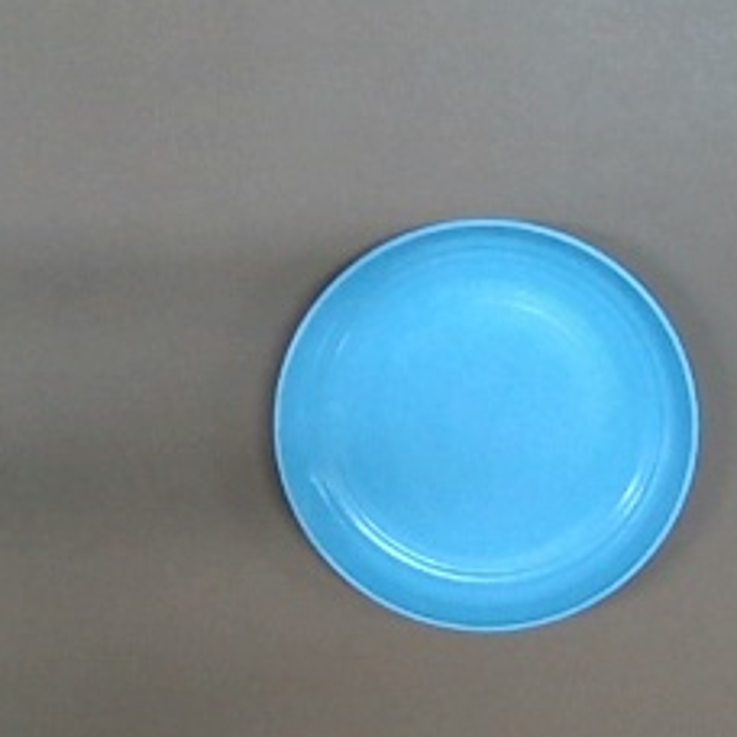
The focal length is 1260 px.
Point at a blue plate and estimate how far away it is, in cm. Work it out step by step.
Location: (483, 415)
Opposite edges: (276, 425), (696, 425)
Span in the image = 696 - 276 = 420 px
Physical span ≈ 19.5 cm
Distance from the camera = focal length · physical span / span in the image = 1260 · 19.5 / 420 = 58.5 cm
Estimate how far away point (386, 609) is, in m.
0.62
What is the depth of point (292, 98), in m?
0.57
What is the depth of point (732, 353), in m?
0.59
